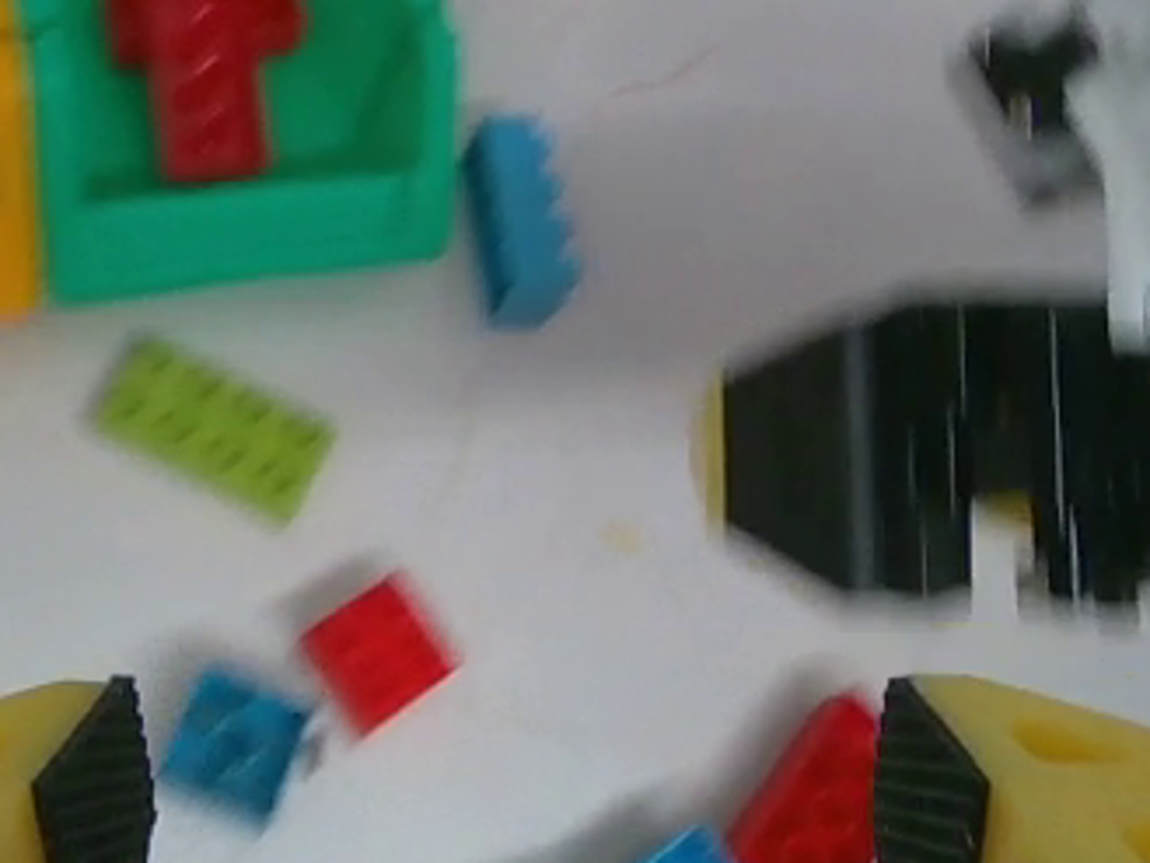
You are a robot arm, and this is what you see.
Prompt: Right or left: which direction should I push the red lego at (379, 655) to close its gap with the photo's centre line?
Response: Right.

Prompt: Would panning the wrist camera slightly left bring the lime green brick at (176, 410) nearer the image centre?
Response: Yes.

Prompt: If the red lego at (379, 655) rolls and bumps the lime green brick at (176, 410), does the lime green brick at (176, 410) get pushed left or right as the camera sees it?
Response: Left.

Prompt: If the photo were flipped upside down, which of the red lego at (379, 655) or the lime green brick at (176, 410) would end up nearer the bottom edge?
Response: The lime green brick.

